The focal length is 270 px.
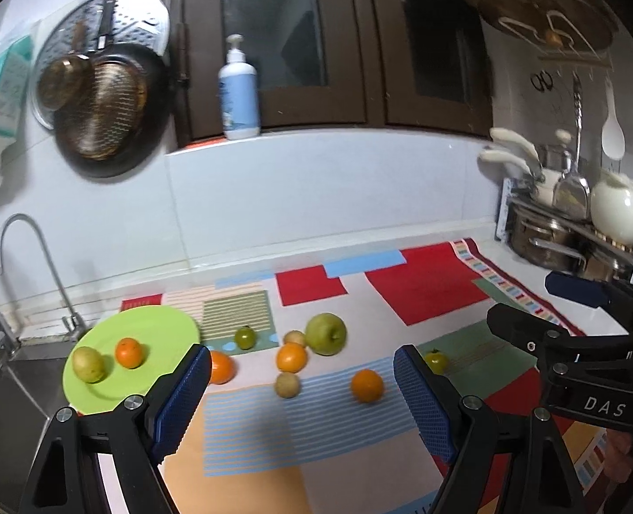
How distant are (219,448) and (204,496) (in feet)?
0.174

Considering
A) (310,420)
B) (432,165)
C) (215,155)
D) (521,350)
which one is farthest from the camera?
(432,165)

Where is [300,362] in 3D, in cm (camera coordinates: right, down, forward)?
(-1.6, 11.3, 27.5)

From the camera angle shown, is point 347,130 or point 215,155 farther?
point 347,130

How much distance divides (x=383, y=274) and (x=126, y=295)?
1.535 feet

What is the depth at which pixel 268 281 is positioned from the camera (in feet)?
1.465

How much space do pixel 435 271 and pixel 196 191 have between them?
1.412ft

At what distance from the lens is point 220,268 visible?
444 millimetres

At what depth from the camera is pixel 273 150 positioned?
40.3cm

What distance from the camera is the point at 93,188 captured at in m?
0.330

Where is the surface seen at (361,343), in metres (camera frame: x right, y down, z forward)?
(0.056, 0.106, 0.320)

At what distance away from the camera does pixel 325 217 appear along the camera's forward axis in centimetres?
47.6

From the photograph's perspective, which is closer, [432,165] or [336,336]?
[336,336]

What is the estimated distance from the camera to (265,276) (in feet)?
1.494

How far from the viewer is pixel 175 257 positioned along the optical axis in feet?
1.397

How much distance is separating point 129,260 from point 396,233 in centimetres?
50.5

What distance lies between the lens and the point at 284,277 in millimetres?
453

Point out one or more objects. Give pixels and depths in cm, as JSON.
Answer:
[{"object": "tangerine", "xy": [129, 353], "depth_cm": 26.1}, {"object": "green plate", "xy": [160, 328], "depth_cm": 33.7}, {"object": "orange", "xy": [223, 367], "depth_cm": 25.7}, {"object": "yellowish fruit", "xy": [89, 364], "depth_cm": 22.4}]
